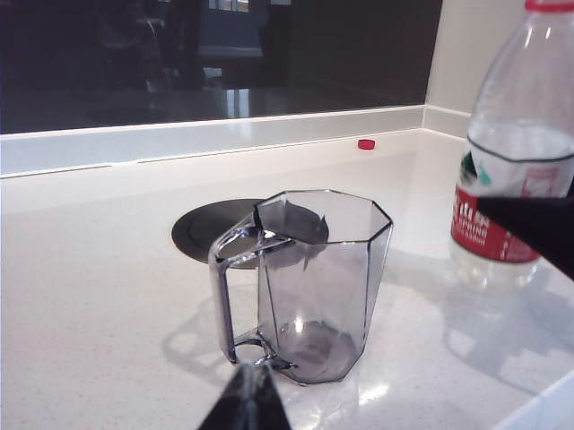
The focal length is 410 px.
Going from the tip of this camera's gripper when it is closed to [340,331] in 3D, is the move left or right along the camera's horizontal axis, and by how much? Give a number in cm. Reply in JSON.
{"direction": "right", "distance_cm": 3.7}

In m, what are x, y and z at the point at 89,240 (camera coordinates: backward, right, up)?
(-0.413, -0.207, -0.025)

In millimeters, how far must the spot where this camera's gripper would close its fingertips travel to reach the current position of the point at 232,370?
183

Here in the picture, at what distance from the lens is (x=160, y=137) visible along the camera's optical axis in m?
0.663

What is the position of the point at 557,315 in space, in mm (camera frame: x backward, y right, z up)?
(-333, 214, -81)

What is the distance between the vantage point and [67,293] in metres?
0.331

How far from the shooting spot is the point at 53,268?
364 millimetres

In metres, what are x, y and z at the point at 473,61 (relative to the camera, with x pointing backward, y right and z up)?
(-0.875, 0.381, 0.331)

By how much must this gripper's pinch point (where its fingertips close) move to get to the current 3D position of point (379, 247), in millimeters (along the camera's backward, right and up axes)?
(-139, 58, 20)

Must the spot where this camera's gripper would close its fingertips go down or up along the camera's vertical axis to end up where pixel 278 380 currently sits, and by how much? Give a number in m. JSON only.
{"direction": "down", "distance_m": 0.066}

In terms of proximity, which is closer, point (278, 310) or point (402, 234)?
point (278, 310)

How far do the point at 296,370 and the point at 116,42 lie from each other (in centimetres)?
55.4

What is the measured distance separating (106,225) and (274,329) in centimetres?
28.5

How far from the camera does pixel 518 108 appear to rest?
0.878 ft

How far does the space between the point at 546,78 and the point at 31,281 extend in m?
0.414

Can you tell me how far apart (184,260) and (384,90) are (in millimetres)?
682

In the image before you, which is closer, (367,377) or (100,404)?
(100,404)

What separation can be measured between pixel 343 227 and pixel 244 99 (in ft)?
1.754

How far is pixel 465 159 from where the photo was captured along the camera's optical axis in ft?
1.005

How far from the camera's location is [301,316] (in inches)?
9.38

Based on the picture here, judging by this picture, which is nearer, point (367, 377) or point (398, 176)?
point (367, 377)

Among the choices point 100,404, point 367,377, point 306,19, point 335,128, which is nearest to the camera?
point 100,404

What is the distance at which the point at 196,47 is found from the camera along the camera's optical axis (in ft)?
2.163

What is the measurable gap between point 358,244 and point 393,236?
0.246 m

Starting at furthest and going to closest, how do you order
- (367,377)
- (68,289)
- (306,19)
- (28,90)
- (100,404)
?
(306,19) → (28,90) → (68,289) → (367,377) → (100,404)

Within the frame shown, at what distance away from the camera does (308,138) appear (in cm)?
82.1

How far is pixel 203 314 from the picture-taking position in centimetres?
31.3
